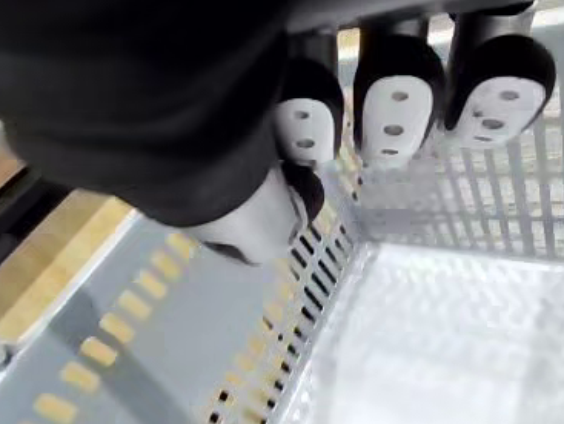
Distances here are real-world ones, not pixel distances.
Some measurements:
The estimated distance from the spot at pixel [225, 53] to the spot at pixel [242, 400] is 29.3 centimeters.
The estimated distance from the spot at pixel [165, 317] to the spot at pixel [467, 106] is 20.1 centimeters.
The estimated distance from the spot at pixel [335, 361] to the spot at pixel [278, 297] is 7.1 centimeters.
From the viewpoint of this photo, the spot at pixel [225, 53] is 5.9 centimeters away.
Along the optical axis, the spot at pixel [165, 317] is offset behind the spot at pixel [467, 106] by 15.5 centimeters.
